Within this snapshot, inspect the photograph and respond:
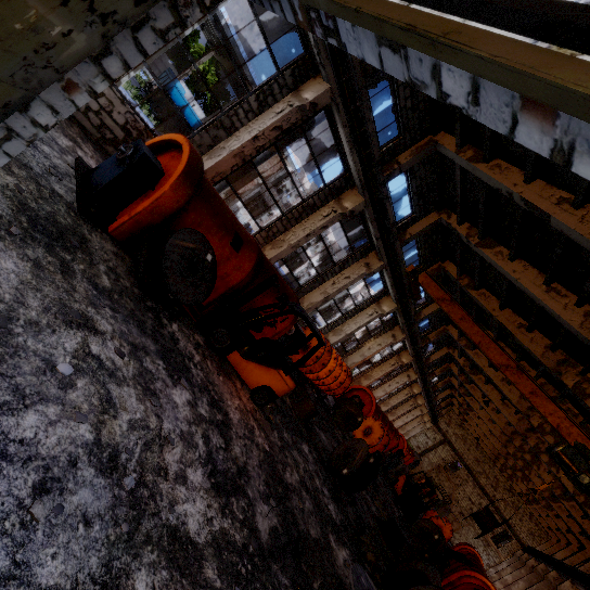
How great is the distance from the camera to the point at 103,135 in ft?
32.2

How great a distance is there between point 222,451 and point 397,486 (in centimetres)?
2067

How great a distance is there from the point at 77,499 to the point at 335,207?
42.6 feet

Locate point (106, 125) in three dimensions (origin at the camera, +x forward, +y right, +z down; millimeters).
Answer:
(9679, -5122, -4591)

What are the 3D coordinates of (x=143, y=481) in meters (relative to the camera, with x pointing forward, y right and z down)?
(4.12, -1.84, 2.27)

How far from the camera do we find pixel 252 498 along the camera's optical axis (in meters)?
5.90

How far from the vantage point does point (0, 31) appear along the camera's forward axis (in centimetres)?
269

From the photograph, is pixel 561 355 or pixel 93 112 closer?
pixel 93 112

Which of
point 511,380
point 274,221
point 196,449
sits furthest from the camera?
point 511,380

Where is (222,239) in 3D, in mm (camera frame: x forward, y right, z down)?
(8470, -1742, -1326)

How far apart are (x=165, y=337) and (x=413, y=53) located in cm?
610

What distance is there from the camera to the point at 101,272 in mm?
6037

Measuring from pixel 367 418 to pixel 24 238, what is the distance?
19408 millimetres

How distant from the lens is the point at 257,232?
14.3 m

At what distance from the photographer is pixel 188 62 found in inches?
1902

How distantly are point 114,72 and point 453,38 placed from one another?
12.7ft

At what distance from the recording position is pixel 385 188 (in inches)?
553

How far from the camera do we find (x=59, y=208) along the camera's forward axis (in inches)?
236

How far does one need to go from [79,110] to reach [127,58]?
688 centimetres

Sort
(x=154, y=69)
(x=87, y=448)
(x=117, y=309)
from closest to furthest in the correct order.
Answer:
(x=87, y=448) → (x=117, y=309) → (x=154, y=69)

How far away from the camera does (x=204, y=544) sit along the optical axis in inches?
173

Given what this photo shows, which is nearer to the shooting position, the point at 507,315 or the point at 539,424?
the point at 507,315
